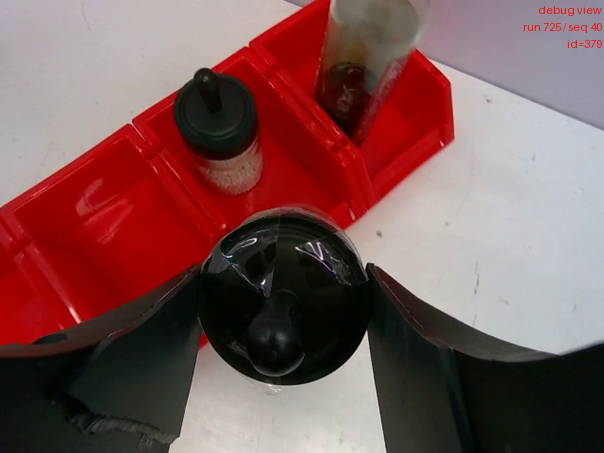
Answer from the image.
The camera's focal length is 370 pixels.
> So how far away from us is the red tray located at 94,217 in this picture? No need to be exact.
35 centimeters
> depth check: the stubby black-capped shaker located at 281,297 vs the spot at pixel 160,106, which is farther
the spot at pixel 160,106
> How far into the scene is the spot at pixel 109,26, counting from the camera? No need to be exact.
40 centimeters
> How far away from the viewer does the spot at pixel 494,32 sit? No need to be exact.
37 centimeters
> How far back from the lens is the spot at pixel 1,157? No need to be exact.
36 centimeters
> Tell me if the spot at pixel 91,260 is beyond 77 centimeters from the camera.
no
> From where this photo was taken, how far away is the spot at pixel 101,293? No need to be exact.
31 centimeters
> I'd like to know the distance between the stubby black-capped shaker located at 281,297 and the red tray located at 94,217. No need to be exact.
30 centimeters
